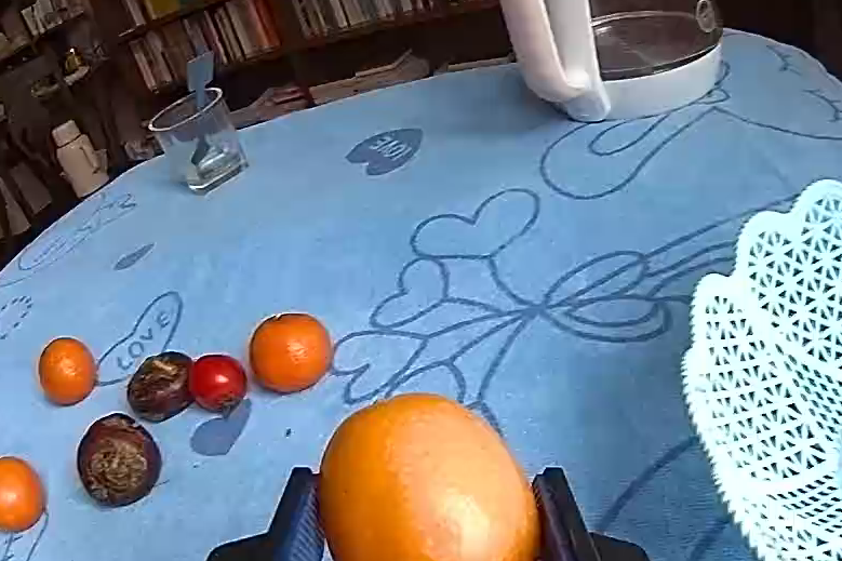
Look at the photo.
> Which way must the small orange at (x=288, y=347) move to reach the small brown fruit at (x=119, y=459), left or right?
left
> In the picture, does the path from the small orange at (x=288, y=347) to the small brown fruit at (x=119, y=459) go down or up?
down
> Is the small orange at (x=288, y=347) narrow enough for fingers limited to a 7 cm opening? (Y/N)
Y
